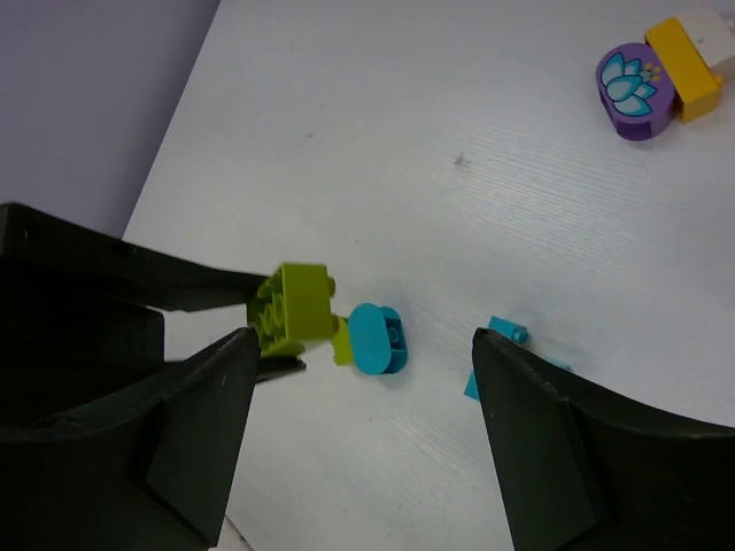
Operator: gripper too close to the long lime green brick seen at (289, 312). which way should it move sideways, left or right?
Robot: right
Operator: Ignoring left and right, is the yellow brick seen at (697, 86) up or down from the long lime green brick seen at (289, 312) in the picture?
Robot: up
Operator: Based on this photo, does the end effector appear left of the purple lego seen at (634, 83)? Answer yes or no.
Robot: yes
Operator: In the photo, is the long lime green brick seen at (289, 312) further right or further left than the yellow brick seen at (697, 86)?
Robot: left
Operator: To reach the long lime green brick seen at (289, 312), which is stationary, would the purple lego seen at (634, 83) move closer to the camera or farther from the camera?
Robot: closer
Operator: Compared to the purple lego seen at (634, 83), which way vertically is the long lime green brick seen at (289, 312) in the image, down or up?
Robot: down
